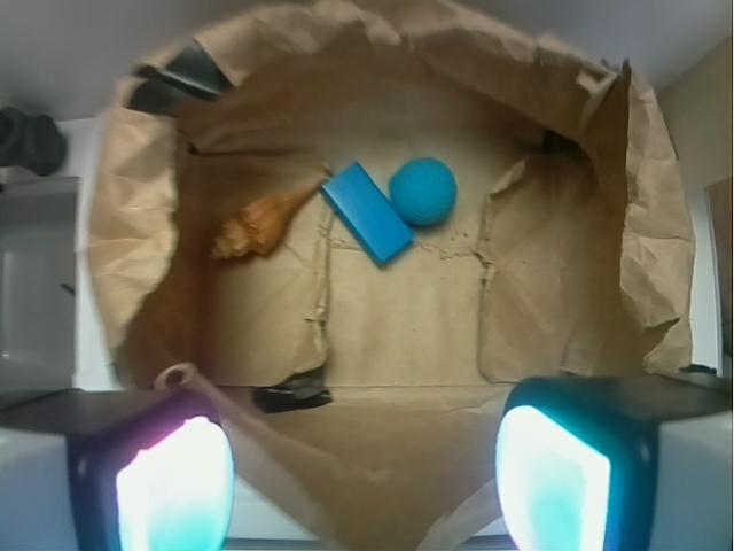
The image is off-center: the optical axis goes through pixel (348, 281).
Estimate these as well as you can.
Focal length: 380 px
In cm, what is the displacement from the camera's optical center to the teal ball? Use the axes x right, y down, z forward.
(4.3, -5.4, 21.5)

